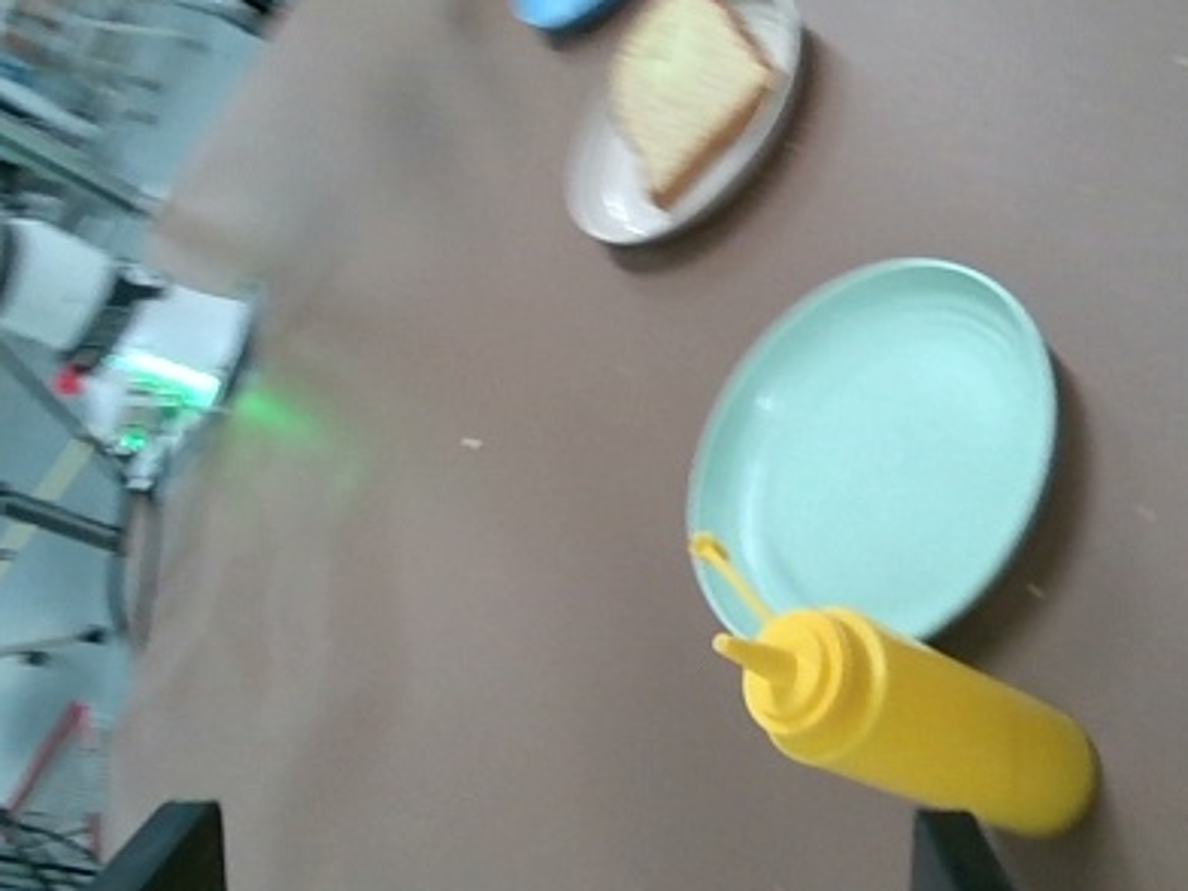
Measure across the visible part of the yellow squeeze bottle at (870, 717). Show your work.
True size ≈ 4.5 cm
Opposite edges: (842, 775), (908, 639)
Size in pixels = sqrt((908 - 842)^2 + (775 - 639)^2) = 151 px
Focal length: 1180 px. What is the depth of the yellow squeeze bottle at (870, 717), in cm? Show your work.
Depth = focal length * true size / size in pixels = 1180 * 4.5 / 151 = 35.2 cm
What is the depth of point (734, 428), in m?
0.610
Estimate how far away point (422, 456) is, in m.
0.872
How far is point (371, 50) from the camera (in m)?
1.357
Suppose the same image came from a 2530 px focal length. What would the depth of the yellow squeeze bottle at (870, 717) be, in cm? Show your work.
Depth = focal length * true size / size in pixels = 2530 * 4.5 / 151 = 75.4 cm
